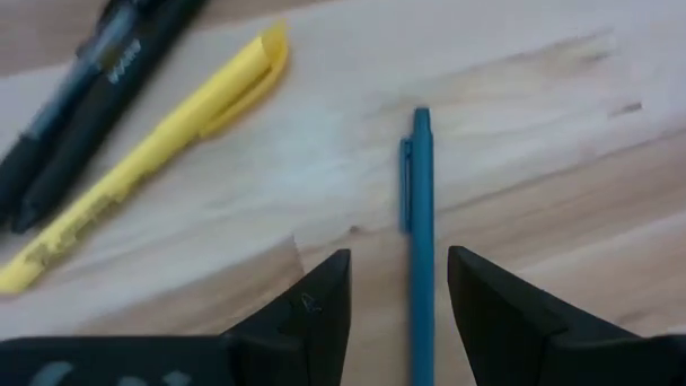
Check: the yellow pen @ (159, 152) lies to the left of the end effector?
Answer: Yes
Check: the blue pen @ (420, 242) lies to the left of the end effector?
Answer: No
How far is it, along the gripper's heading, from the fingertips to the blue pen @ (420, 242) in m?
Answer: 0.033 metres
Up or down relative to the camera picture to get the arm pointing at the yellow pen @ (159, 152)?
Answer: Up
